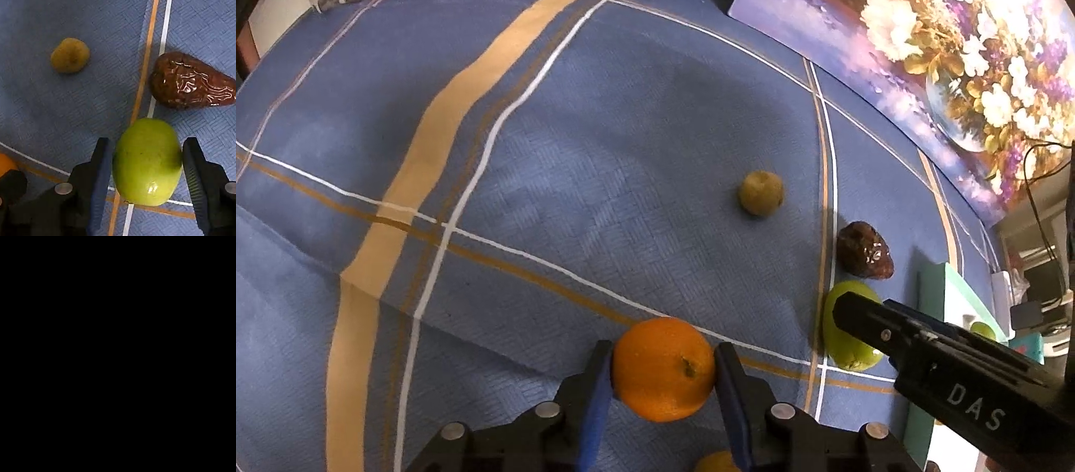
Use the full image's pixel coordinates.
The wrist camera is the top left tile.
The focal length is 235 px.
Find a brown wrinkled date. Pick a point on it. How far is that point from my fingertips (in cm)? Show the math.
Where the fingertips would meet: pixel (147, 148), depth ≈ 12.9 cm
Brown wrinkled date: pixel (192, 85), depth ≈ 13.0 cm
Ahead = object depth − fingertip depth = 13.0 − 12.9 = 0.1 cm
Right of the fingertips ≈ 2.5 cm
Down from the fingertips ≈ -3.6 cm
Distance = √(ahead² + right² + down²) = √(0.1² + 2.5² + (-3.6)²) = 4.4 cm
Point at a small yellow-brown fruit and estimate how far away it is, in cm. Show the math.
Pixel: (69, 61)
Edge pixels: (56, 72), (83, 42)
Apparent size = √((83 − 56)² + (72 − 42)²) = 40 px
Actual size ≈ 2.8 cm
Distance = focal length × actual size ÷ apparent size = 235 × 2.8 ÷ 40 = 16.4 cm
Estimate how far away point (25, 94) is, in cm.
16.2
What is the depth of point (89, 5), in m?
0.174
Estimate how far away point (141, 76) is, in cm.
15.6
